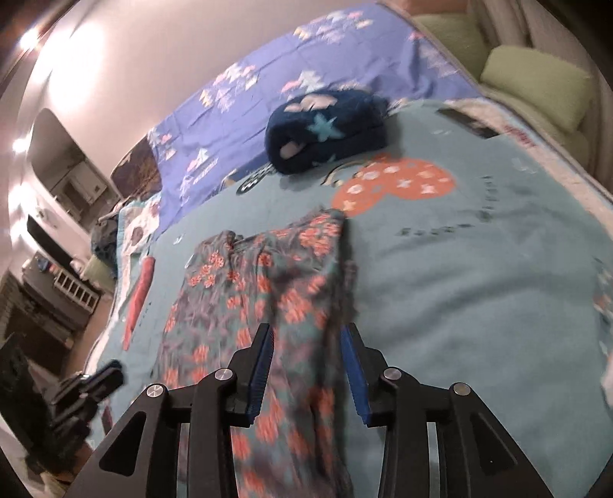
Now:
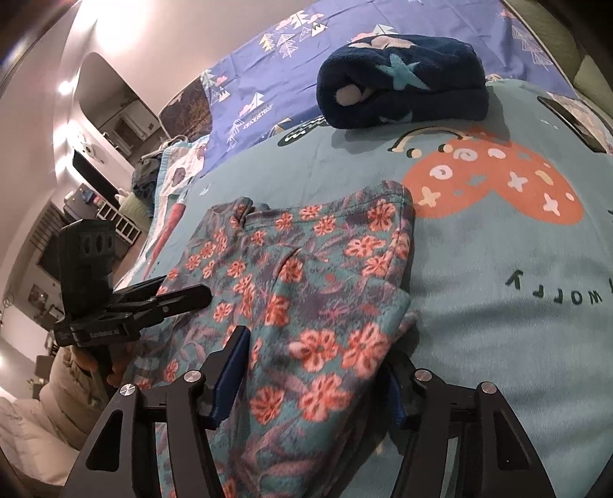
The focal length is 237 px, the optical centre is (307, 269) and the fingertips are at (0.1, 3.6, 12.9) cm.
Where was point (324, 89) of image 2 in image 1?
[271, 149]
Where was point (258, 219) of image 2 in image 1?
[242, 244]
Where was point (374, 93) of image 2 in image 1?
[306, 145]
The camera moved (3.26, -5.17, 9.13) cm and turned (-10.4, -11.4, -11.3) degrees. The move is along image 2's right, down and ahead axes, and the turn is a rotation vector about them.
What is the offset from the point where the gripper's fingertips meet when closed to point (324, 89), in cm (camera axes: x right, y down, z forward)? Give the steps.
In image 1: (271, 149)
Lens distortion: too large to triangulate
Depth ≈ 20.6 cm
Right of the camera ≈ 1.9 cm
Down from the camera ≈ -20.1 cm
Offset = (right, down, depth) - fingertips = (1.9, -20.1, 20.6) - (0.1, 3.6, 12.9) = (1.8, -23.7, 7.7) cm
Between the fingers? no
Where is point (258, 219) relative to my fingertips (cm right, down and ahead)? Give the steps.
In image 1: (242, 244)
Lens distortion: small
Corrected for the turn = (242, 244) rotated by (10.4, 11.4, 11.3) degrees = (299, 193)
Shift in x = 299 - 258 = 41 px
Pixels from centre = 299 - 307 = -8 px
Depth = (focal length · move right - pixels from centre · move ahead) / shift = (237 · 3.26 - (-8) · 9.13) / 41 = (772.62 - (-73.04)) / 41 = 845.66 / 41 = 20.6 cm
Right of the camera ≈ -4.4 cm
Down from the camera ≈ -4.5 cm
Offset = (right, down, depth) - fingertips = (-4.4, -4.5, 20.6) - (0.1, 3.6, 12.9) = (-4.5, -8.1, 7.7) cm
Between the fingers? no
